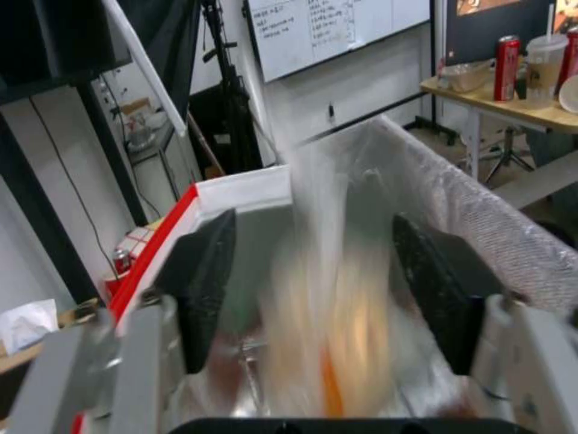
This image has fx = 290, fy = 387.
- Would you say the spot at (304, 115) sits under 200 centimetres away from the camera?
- No
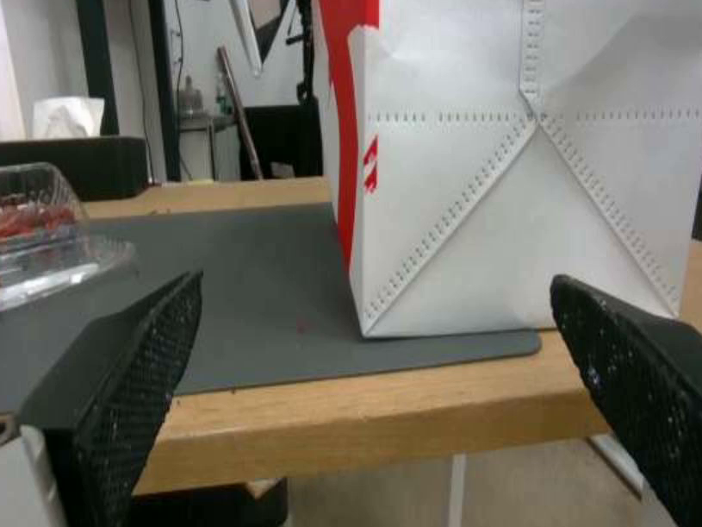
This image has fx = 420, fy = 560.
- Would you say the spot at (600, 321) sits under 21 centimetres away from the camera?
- Yes
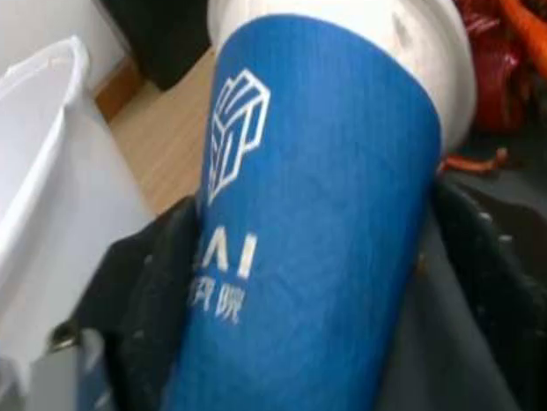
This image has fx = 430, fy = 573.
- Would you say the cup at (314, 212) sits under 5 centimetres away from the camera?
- No
